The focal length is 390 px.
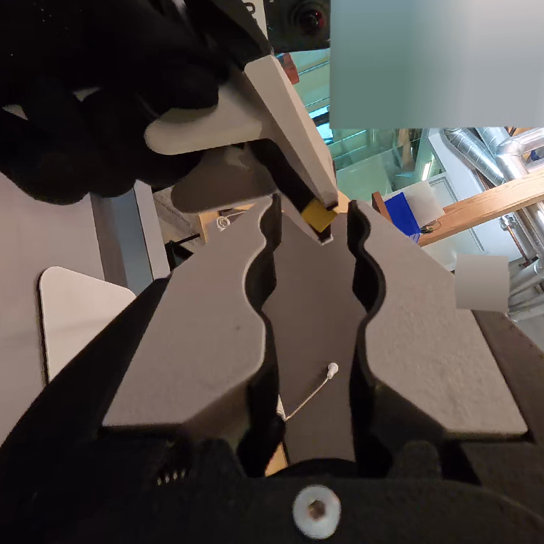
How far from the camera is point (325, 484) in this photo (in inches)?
2.14

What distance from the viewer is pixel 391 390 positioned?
0.07 meters

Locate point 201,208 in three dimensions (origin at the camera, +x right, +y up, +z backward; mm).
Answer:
(-30, 30, -180)

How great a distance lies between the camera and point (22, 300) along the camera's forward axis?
379mm

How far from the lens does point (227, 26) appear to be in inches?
6.06

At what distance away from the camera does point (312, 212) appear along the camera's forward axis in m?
0.15

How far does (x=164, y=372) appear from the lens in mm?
76

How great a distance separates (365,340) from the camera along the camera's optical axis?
3.08 inches

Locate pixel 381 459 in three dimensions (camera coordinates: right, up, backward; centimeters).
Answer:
(9.8, -16.0, -34.8)

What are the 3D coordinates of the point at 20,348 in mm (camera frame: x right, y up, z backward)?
(-204, -60, -361)

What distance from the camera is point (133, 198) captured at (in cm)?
66.2

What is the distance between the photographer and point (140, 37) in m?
0.15
